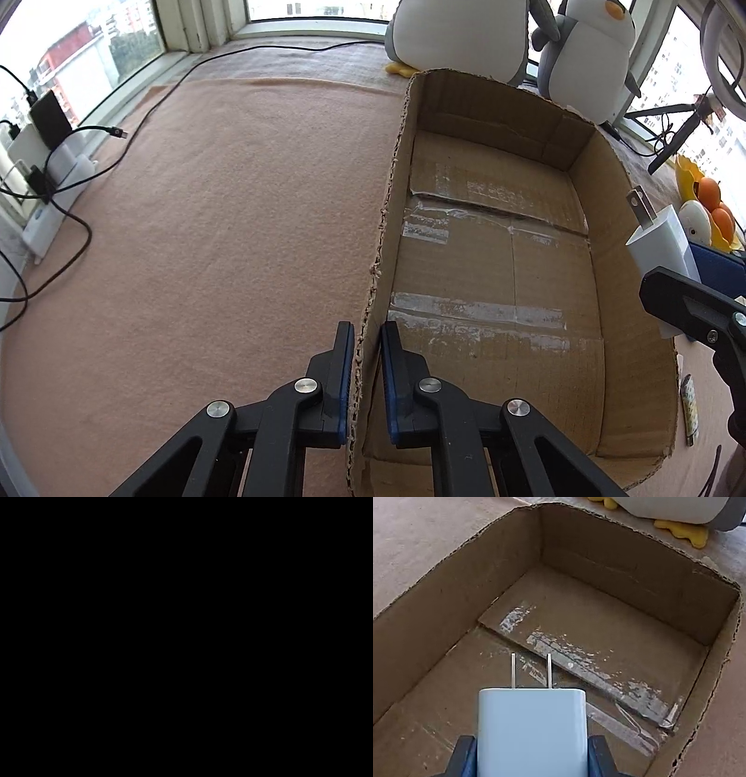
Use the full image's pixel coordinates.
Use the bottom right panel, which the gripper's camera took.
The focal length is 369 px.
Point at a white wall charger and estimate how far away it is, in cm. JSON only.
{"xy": [530, 762], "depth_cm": 10.8}
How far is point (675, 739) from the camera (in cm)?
17.8
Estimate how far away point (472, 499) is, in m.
0.372
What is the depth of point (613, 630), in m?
0.257
